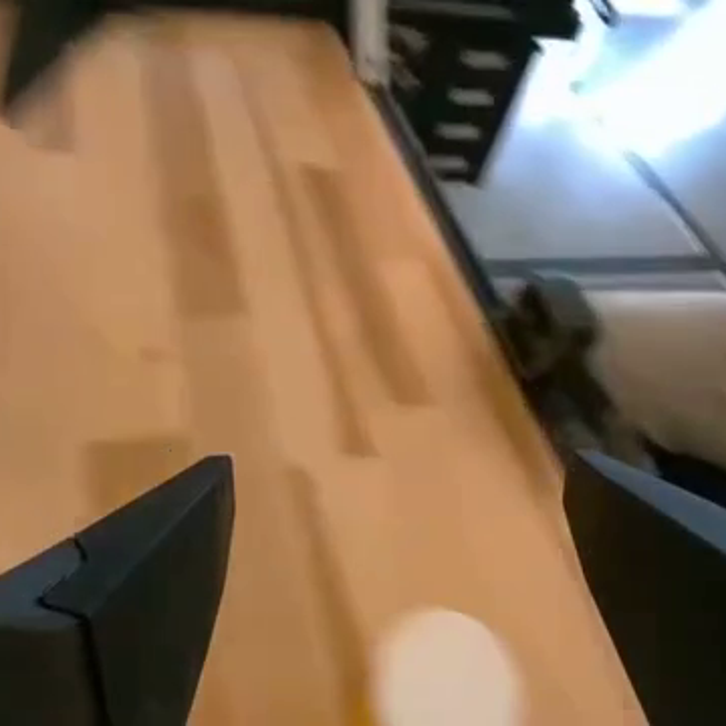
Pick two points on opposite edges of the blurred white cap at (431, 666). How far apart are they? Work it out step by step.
Physical size ≈ 6.3 cm
Opposite edges: (372, 666), (517, 666)
Apparent size = 517 - 372 = 145 px
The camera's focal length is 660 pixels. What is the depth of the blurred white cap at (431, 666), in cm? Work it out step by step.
Distance from the camera = focal length · physical size / apparent size = 660 · 6.3 / 145 = 28.7 cm
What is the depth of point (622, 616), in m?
0.089
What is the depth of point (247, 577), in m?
0.277
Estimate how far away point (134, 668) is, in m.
0.068
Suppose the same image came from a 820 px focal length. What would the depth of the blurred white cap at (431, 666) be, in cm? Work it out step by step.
Distance from the camera = focal length · physical size / apparent size = 820 · 6.3 / 145 = 35.6 cm
